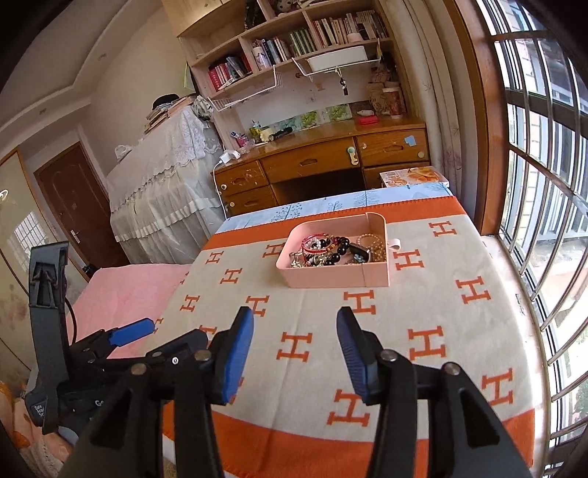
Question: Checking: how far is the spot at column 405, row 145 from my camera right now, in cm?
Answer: Around 83.7 centimetres.

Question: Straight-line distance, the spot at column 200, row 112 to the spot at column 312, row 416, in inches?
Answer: Around 61.4 inches.

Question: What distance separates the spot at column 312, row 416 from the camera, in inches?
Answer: Around 8.1 inches.

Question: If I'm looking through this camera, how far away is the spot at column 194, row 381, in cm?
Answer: Around 6.1 centimetres.

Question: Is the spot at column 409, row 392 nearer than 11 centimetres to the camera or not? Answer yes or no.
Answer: Yes.

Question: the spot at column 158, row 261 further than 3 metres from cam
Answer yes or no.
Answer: No.

